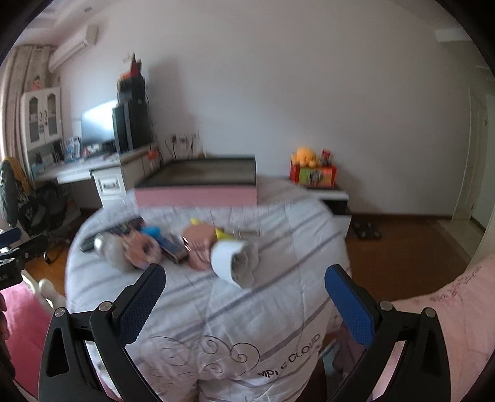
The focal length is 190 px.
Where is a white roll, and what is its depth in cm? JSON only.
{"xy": [234, 258], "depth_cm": 21.2}
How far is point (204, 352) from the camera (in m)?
0.145
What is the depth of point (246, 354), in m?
0.147
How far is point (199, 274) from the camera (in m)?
0.230
